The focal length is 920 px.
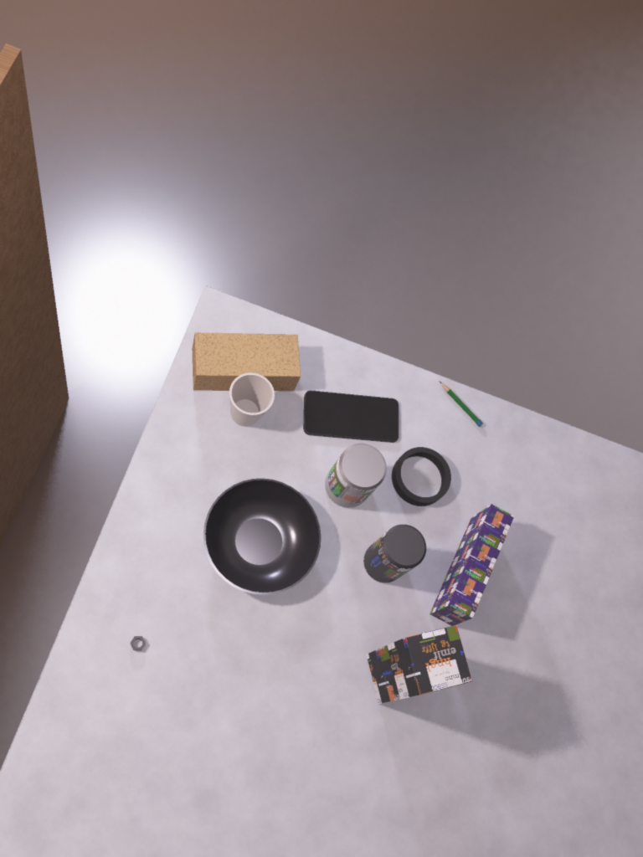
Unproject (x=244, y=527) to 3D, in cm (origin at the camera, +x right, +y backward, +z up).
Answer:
(-11.9, -140.8, -15.2)

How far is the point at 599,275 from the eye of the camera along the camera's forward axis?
107.84 inches

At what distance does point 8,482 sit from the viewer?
197.2 centimetres

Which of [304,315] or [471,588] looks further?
[304,315]

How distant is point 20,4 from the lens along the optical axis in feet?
8.67

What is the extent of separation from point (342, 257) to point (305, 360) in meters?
1.11

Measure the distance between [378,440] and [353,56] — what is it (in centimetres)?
176.9

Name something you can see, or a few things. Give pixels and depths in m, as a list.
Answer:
- bowl (262, 536): 1.409 m

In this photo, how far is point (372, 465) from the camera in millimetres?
1371

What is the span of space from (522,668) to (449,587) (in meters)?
0.18

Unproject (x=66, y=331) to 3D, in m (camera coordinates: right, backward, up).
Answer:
(-0.650, -2.337, 0.246)

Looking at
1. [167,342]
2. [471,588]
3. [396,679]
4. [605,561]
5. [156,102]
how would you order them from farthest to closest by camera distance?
[156,102] → [167,342] → [605,561] → [471,588] → [396,679]

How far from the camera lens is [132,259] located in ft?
8.01

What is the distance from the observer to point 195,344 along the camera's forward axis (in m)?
1.43

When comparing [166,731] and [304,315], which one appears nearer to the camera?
[166,731]

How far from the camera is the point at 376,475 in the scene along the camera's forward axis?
4.485 ft

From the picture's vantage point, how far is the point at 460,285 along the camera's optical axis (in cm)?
262.7

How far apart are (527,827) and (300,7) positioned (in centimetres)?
244.9
